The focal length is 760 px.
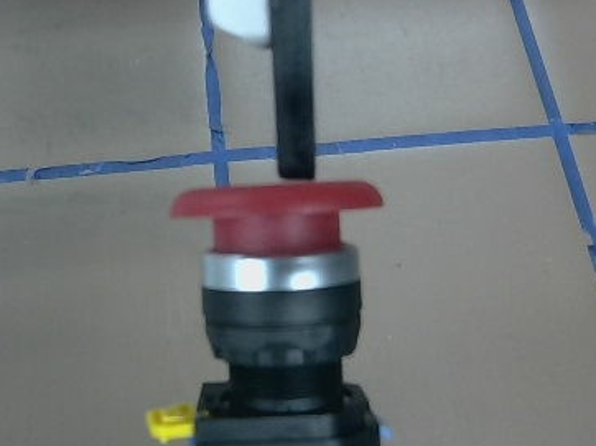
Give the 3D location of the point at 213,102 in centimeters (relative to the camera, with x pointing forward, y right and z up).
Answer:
(55.1, -6.2, 8.7)

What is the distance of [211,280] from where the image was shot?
0.128m

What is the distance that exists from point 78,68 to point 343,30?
20.3 cm

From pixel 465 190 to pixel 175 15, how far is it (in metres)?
0.256

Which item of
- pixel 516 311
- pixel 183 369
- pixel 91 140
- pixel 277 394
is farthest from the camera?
pixel 91 140

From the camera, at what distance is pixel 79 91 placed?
55.0 cm

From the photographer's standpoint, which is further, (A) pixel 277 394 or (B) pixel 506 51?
(B) pixel 506 51

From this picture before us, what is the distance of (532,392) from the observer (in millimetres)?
473

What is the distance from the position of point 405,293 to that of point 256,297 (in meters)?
0.380

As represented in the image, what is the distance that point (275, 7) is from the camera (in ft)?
0.548

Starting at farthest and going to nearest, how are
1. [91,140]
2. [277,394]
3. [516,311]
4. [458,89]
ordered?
[458,89] → [91,140] → [516,311] → [277,394]

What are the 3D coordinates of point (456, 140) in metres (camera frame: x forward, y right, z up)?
(0.550, 0.111, 0.058)

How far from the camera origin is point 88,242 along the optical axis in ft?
1.628

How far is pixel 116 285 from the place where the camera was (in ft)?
1.590

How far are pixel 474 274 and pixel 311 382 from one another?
39.2 centimetres

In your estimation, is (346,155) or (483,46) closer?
(346,155)

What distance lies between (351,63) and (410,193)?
0.115 metres

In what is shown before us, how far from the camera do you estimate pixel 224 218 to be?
0.416 ft

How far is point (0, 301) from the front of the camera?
0.474m

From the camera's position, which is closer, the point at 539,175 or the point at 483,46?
the point at 539,175

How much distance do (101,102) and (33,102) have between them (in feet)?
0.162

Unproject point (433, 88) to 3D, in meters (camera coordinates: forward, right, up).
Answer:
(0.569, 0.099, 0.099)

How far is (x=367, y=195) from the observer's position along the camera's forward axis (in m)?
0.130
